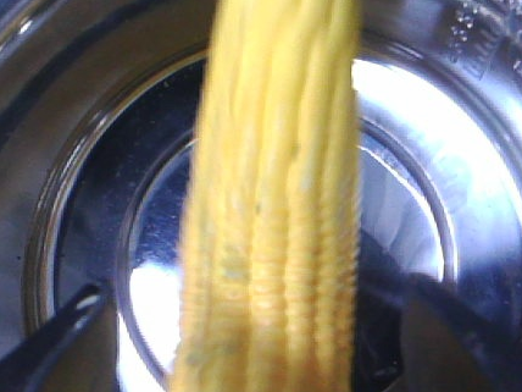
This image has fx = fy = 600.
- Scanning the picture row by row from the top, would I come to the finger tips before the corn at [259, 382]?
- Yes.
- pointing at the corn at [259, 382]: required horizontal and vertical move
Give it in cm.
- 0.0 cm to the left, 1.9 cm down.
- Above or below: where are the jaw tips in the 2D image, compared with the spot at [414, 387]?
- Above.
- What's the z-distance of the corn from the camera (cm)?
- Roughly 12.7 cm.
